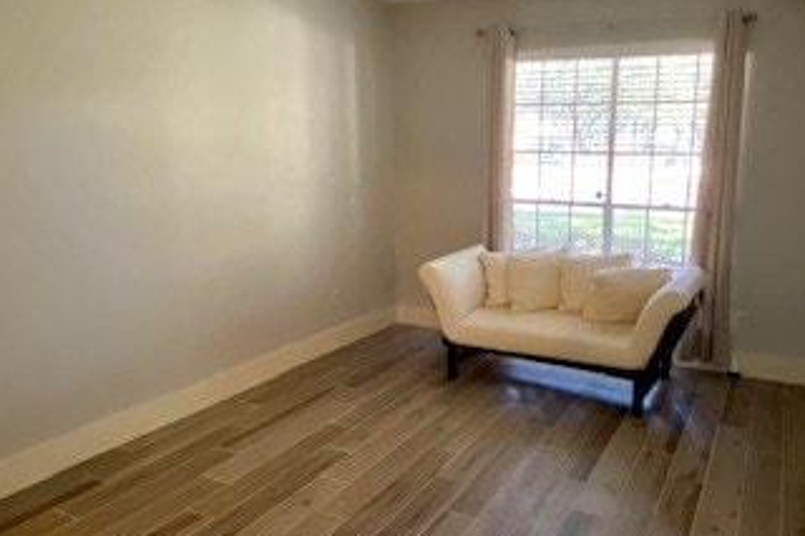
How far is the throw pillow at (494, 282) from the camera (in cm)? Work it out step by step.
Opposite edges: (493, 251), (494, 308)
True size ~ 38.5 cm
Size in the image = sqrt((494 - 493)**2 + (308 - 251)**2) = 57 px
Focal length ~ 610 px
Distance = focal length * true size / size in the image = 610 * 38.5 / 57 = 412.0 cm
